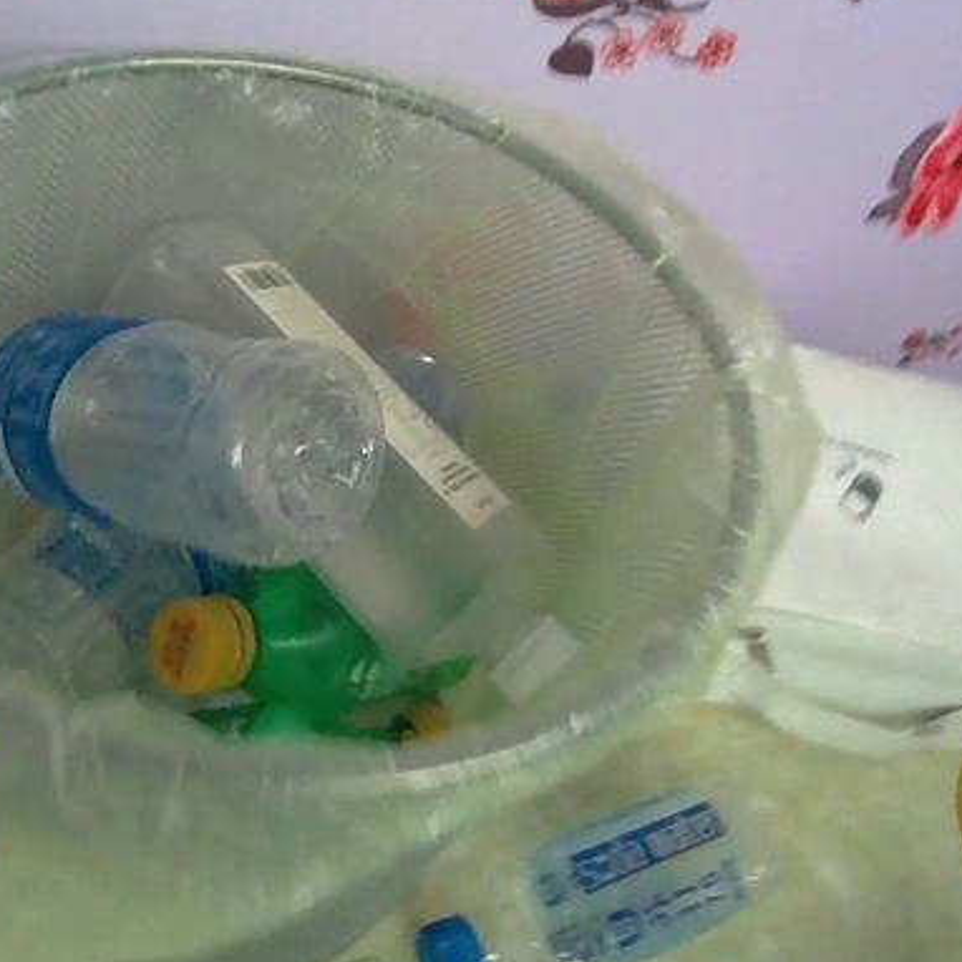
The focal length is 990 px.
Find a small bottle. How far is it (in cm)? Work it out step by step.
Pixel: (172, 431)
Edge pixels: (151, 535), (185, 324)
Apparent size = √((185 − 151)² + (535 − 324)²) = 214 px
True size ≈ 5.9 cm
Distance = focal length × true size ÷ apparent size = 990 × 5.9 ÷ 214 = 27.3 cm
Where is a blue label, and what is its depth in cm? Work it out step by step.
Pixel: (21, 376)
Edge pixels: (35, 499), (63, 315)
Apparent size = √((63 − 35)² + (499 − 315)²) = 186 px
True size ≈ 5.7 cm
Distance = focal length × true size ÷ apparent size = 990 × 5.7 ÷ 186 = 30.3 cm
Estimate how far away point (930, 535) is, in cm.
55.3
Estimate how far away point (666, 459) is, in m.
0.30
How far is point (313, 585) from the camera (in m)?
0.33
